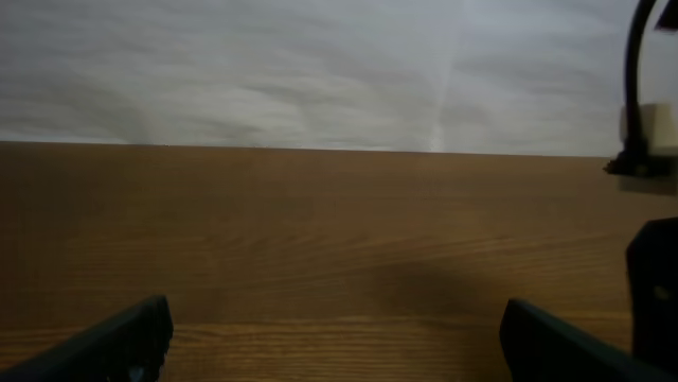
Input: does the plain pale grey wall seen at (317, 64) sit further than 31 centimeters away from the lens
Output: Yes
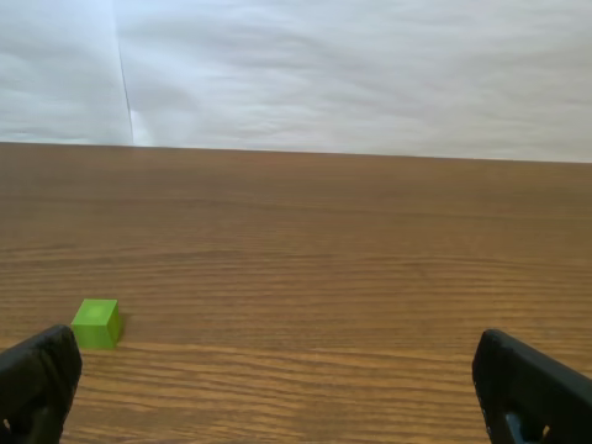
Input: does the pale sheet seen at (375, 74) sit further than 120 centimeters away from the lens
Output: No
